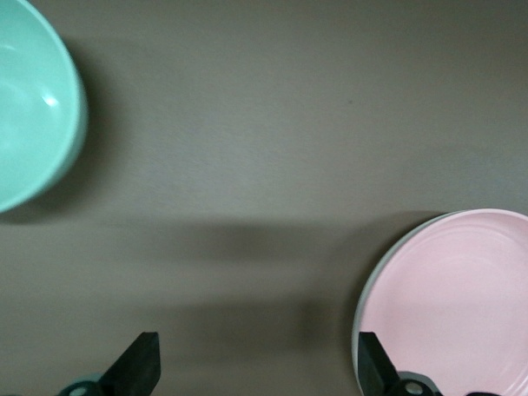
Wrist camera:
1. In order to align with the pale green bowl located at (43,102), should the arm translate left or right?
Left.
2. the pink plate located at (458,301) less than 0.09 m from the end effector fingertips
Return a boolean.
False
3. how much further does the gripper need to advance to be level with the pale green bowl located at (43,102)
6.7 cm.
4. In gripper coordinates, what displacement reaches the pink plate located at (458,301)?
Right 15.8 cm / down 2.2 cm / forward 11.3 cm.
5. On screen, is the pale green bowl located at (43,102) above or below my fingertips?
Above.
